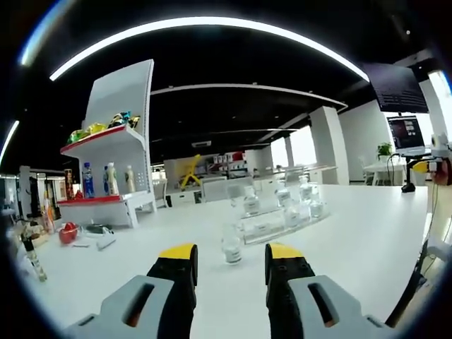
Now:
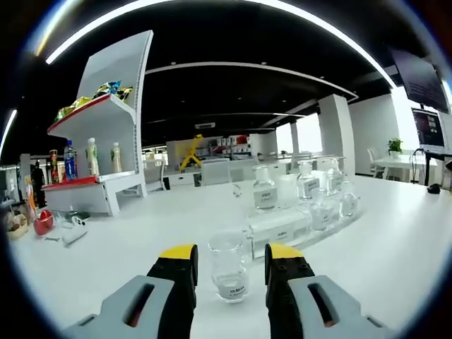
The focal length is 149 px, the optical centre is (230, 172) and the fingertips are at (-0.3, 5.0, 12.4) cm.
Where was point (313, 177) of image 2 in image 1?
[286, 191]
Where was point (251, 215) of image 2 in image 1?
[243, 218]
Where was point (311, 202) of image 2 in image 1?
[283, 209]
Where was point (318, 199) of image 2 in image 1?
[289, 206]
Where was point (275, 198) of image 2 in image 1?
[259, 207]
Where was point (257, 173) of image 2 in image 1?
[247, 191]
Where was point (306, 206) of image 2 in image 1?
[281, 211]
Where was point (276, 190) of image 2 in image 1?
[259, 202]
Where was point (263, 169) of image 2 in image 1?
[250, 188]
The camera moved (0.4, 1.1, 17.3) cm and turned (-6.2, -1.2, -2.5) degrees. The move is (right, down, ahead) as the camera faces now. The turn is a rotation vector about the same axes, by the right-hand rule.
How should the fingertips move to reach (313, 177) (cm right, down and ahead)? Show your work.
Same point in image 1: (286, 191)
Lens distortion: too large to triangulate
Depth by eye ≈ 30.5 cm
Right of the camera ≈ 19.2 cm
Down from the camera ≈ 1.3 cm
Offset = (right, down, depth) − fingertips = (19.2, 1.3, 30.5) − (-0.3, 5.0, 12.4) = (19.5, -3.7, 18.1) cm
Between the fingers? no
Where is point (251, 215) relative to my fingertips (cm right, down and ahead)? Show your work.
Same point in image 1: (243, 218)
Lens distortion: too large to triangulate
Depth by eye ≈ 26.7 cm
Right of the camera ≈ 3.8 cm
Down from the camera ≈ 8.1 cm
Offset = (right, down, depth) − fingertips = (3.8, 8.1, 26.7) − (-0.3, 5.0, 12.4) = (4.1, 3.1, 14.3) cm
Between the fingers? no
